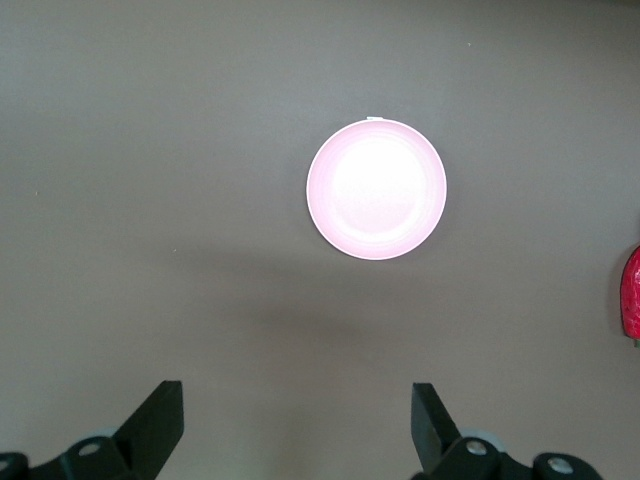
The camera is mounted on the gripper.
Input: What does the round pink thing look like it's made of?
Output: It looks like it's made of plastic.
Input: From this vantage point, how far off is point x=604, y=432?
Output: About 624 mm.
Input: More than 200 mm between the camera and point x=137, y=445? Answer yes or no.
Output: No.
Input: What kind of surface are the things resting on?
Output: A plain, smooth grey surface
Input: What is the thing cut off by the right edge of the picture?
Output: A shiny red object, only partly visible
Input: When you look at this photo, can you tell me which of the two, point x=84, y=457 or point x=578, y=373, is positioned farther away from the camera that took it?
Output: Point x=578, y=373.
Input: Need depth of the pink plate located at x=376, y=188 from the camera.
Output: About 565 mm.
